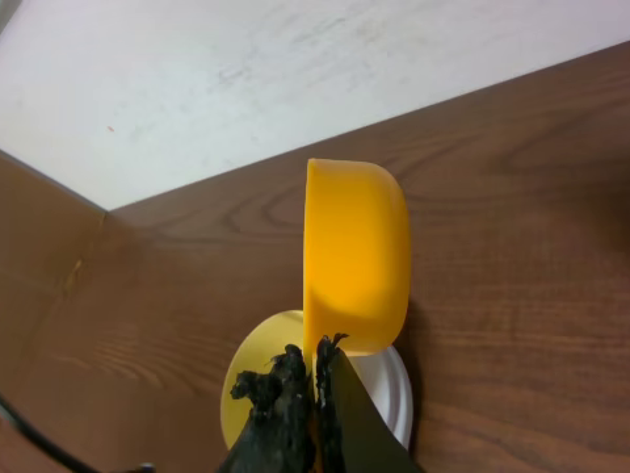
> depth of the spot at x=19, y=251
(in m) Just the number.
0.893
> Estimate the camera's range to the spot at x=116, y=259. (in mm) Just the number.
864
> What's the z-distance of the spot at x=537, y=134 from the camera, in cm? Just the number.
38.4
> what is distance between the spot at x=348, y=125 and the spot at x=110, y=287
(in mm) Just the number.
562
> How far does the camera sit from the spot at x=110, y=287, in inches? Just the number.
31.8
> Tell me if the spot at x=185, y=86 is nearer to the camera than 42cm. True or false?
false
